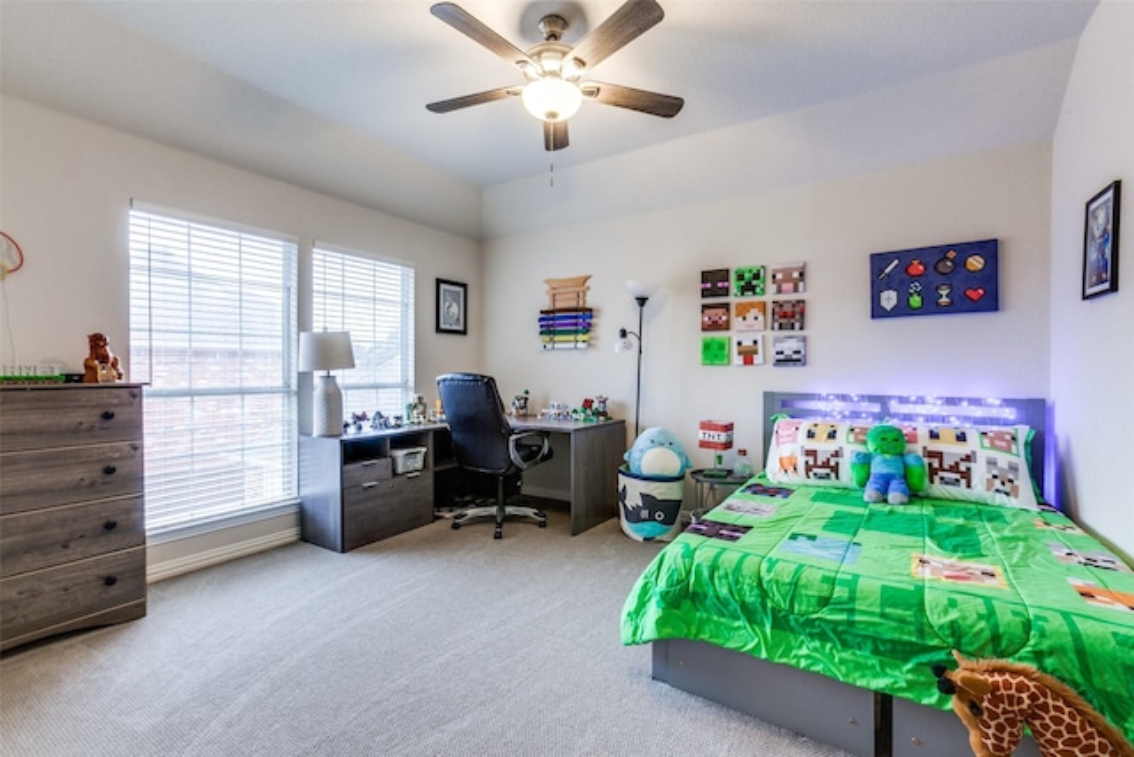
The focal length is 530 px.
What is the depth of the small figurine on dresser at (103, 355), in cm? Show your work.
Edge pixels: (100, 332), (100, 383)
True size ≈ 24.5 cm
Size in pixels = 383 - 332 = 51 px
Distance from the camera = focal length × true size / size in pixels = 530 × 24.5 / 51 = 254.6 cm
